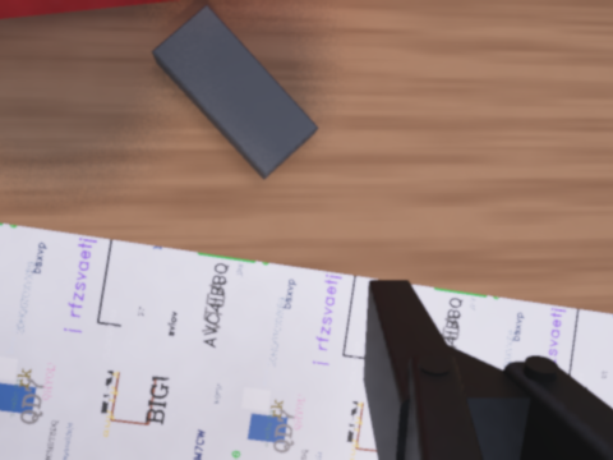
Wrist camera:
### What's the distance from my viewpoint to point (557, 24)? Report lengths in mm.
Depth: 232 mm.

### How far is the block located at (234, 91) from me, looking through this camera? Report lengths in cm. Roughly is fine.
About 20 cm from the camera.

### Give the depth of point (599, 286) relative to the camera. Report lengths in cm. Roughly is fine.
The camera is 23 cm from point (599, 286).

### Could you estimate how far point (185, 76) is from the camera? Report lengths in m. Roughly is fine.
Somewhere near 0.20 m.

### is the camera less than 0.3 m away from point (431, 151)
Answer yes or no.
Yes

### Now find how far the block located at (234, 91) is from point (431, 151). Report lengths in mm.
I'd say 78 mm.

